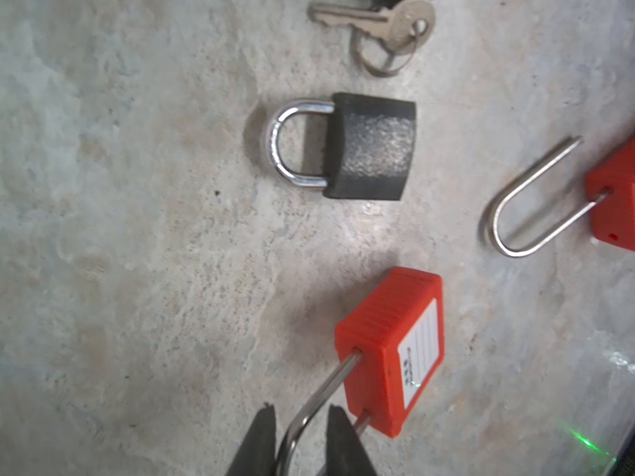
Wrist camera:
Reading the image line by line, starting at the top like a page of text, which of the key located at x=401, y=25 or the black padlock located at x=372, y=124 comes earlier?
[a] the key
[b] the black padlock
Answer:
a
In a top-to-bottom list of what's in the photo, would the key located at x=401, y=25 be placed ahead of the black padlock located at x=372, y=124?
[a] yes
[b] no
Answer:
a
